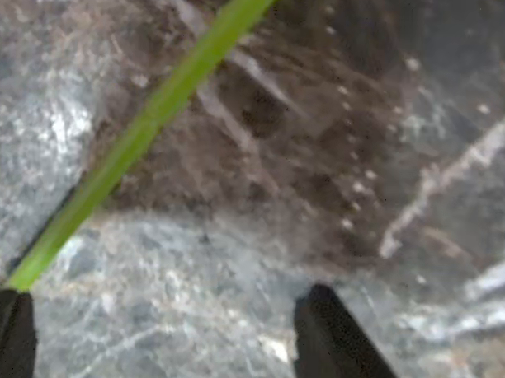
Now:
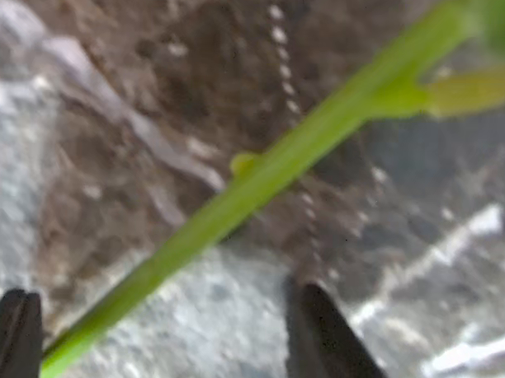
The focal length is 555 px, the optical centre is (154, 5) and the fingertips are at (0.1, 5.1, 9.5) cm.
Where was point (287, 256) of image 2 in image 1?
[324, 153]
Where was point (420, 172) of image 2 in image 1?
[454, 62]
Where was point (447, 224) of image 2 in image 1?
[484, 120]
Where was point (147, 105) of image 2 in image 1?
out of view
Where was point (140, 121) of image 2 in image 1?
[185, 7]
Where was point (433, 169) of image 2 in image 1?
[468, 58]
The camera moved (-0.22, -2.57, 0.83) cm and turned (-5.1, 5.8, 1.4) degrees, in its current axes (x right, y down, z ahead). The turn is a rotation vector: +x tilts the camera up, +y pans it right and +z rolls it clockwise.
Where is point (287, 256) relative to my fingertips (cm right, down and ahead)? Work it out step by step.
Same point in image 1: (324, 153)
Lens distortion: small
Corrected for the turn = (324, 153) rotated by (5.1, -5.8, -1.4) degrees = (264, 95)
Parallax in y = 95 - 256 = -161 px
Pixels from centre = 95 - 5 = 90 px
Depth = (focal length * move down - pixels from centre * move ahead) / parallax = (555 * (-2.57) - 90 * 0.83) / (-161) = (-1426.35 - 74.7) / (-161) = -1501.05 / (-161) = 9.3 cm
Right of the camera: about 2.2 cm
Down from the camera: about 3.9 cm
From the fingertips = (right, down, depth) - fingertips = (2.2, 3.9, 9.3) - (0.1, 5.1, 9.5) = (2.1, -1.2, -0.2) cm
Is that point where the fingertips would close? maybe
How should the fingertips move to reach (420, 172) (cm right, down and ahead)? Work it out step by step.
Same point in image 1: (454, 62)
Lens distortion: small
Corrected for the turn = (454, 62) rotated by (5.1, -5.8, -1.4) degrees = (384, 5)
Parallax in y = 5 - 172 = -167 px
Pixels from centre = 5 - 5 = 0 px
Depth = (focal length * move down - pixels from centre * move ahead) / parallax = (555 * (-2.57) - 0 * 0.83) / (-167) = (-1426.35 - 0) / (-167) = -1426.35 / (-167) = 8.5 cm
Right of the camera: about 4.1 cm
Down from the camera: about 2.4 cm
From the fingertips = (right, down, depth) - fingertips = (4.1, 2.4, 8.5) - (0.1, 5.1, 9.5) = (4.0, -2.7, -1.0) cm
Is that point where the fingertips would close? no
